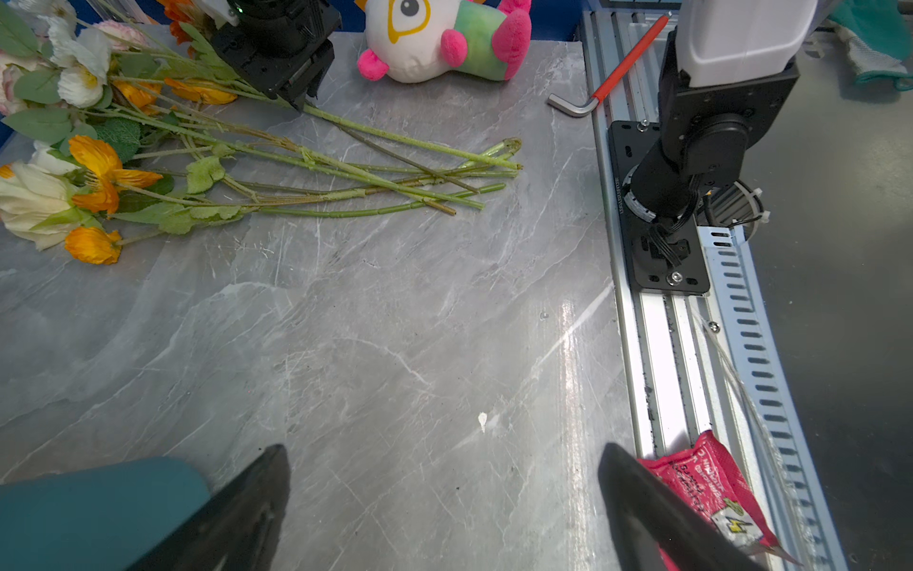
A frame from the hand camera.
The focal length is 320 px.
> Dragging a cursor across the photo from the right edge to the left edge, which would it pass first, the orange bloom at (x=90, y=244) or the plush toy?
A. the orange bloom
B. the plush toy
B. the plush toy
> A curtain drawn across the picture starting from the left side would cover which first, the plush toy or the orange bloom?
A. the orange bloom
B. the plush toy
A. the orange bloom
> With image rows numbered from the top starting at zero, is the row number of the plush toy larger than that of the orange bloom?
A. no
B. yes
A. no
